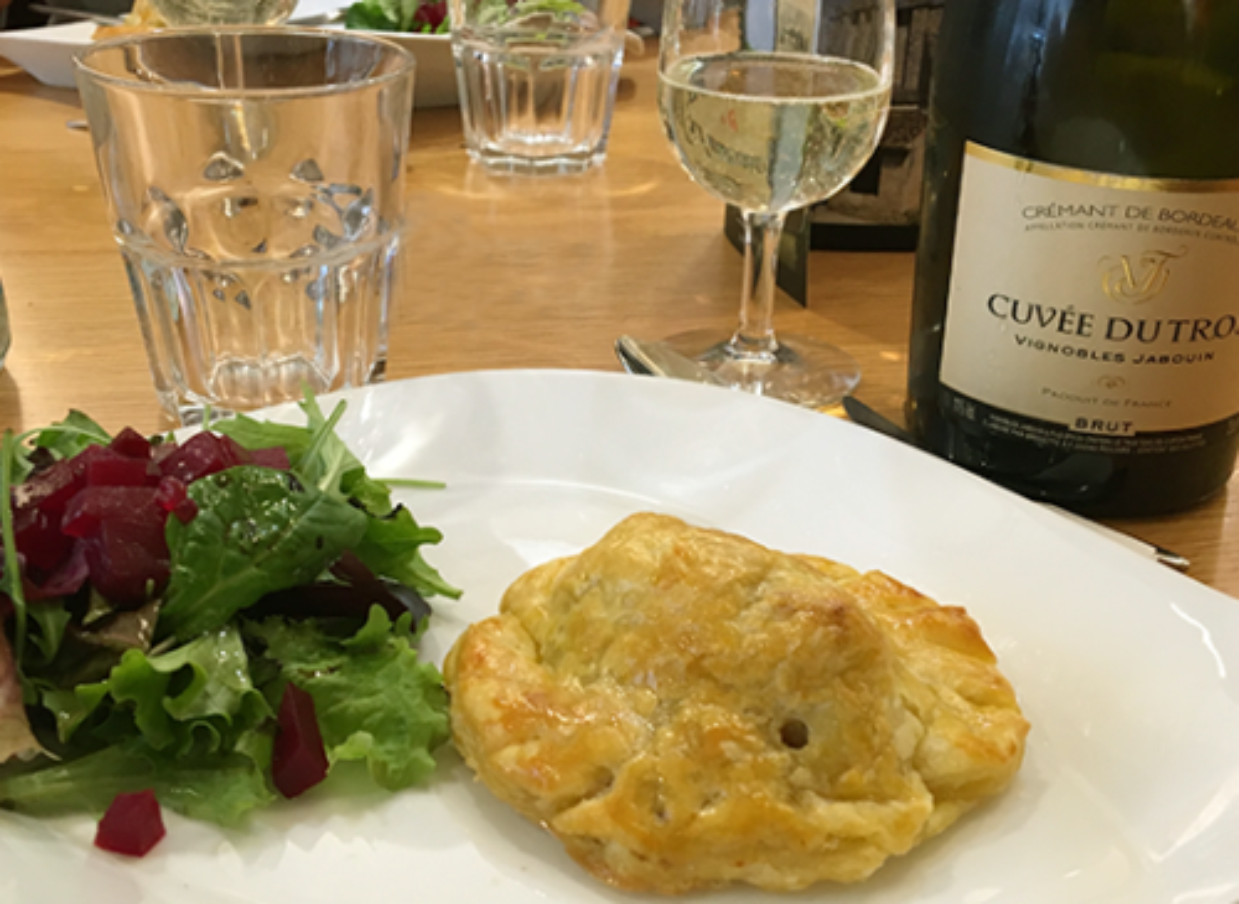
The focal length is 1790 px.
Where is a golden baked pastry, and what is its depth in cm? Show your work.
Location: (727, 709)
Edge pixels: (449, 684), (1024, 734)
Size in pixels = √((1024 − 449)² + (734 − 684)²) = 577 px
Real size ≈ 10.4 cm
Depth = focal length × real size ÷ size in pixels = 1790 × 10.4 ÷ 577 = 32.3 cm
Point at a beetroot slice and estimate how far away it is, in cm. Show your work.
Location: (298, 746)
Edge pixels: (296, 796), (298, 687)
Size in pixels = √((298 − 296)² + (796 − 687)²) = 109 px
Real size ≈ 2.0 cm
Depth = focal length × real size ÷ size in pixels = 1790 × 2.0 ÷ 109 = 32.8 cm
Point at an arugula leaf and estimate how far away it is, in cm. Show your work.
Location: (355, 489)
Edge pixels: (239, 417), (459, 595)
Size in pixels = √((459 − 239)² + (595 − 417)²) = 283 px
Real size ≈ 6.1 cm
Depth = focal length × real size ÷ size in pixels = 1790 × 6.1 ÷ 283 = 38.6 cm
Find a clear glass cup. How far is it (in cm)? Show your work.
Location: (256, 206)
Edge pixels: (231, 28), (281, 399)
Size in pixels = √((281 − 231)² + (399 − 28)²) = 374 px
Real size ≈ 9.7 cm
Depth = focal length × real size ÷ size in pixels = 1790 × 9.7 ÷ 374 = 46.4 cm
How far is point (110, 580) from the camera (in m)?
0.335
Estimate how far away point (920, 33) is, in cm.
53.6
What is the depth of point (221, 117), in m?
0.427
